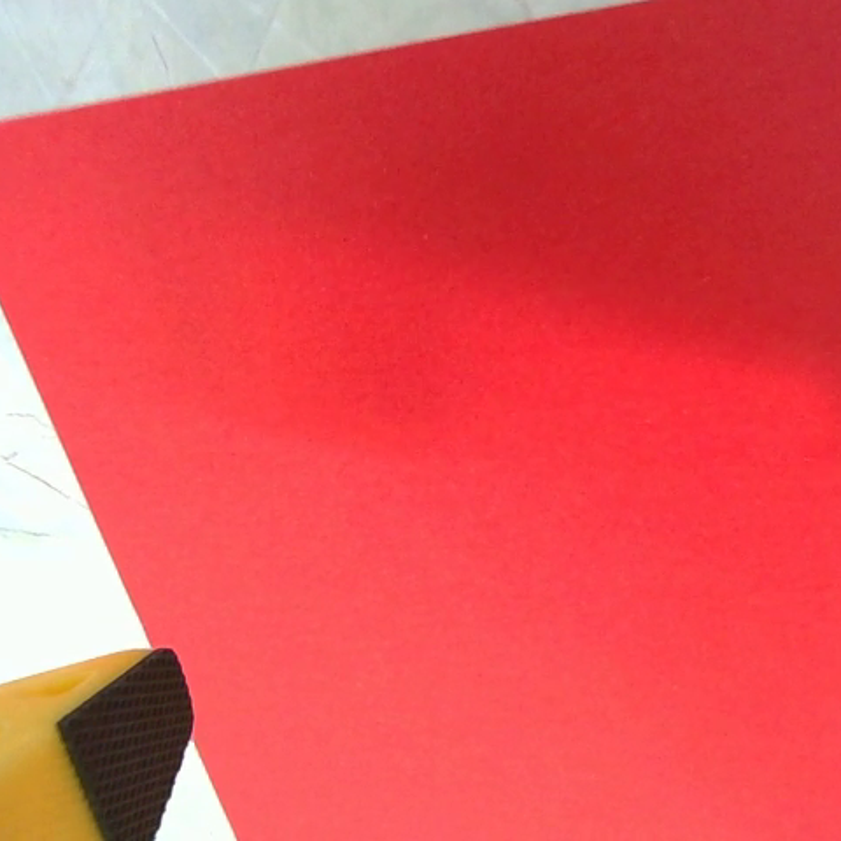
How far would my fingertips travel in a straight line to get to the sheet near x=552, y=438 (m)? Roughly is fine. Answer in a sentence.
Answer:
Measured at the fingertips, my distance to the sheet near x=552, y=438 is 0.04 m.
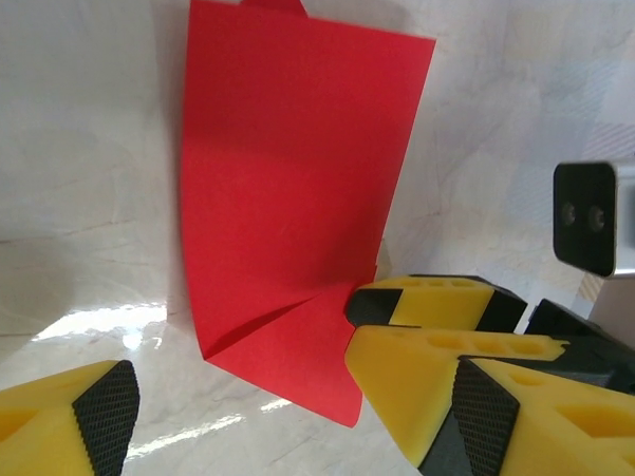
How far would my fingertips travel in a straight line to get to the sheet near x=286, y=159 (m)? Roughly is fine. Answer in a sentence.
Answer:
Measured at the fingertips, my distance to the sheet near x=286, y=159 is 0.07 m.
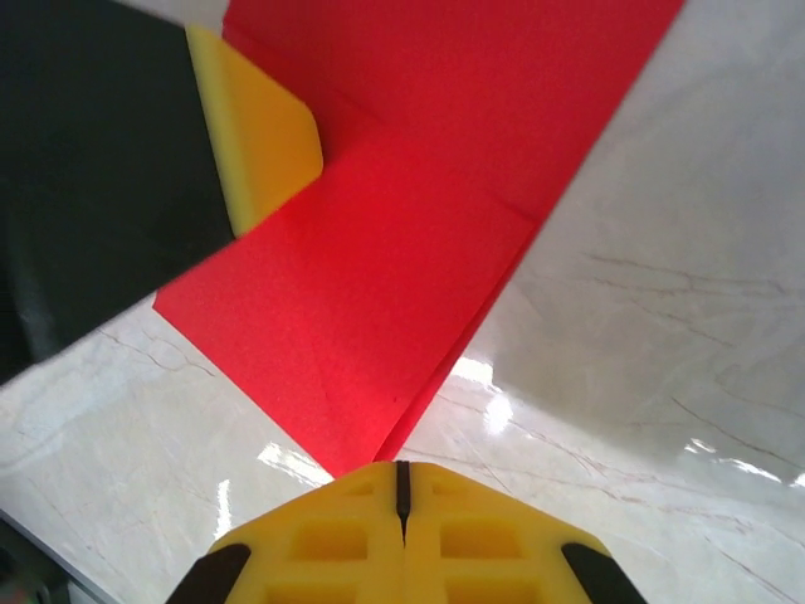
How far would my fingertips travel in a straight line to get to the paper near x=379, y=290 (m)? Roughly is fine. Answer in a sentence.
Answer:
Measured at the fingertips, my distance to the paper near x=379, y=290 is 0.05 m.
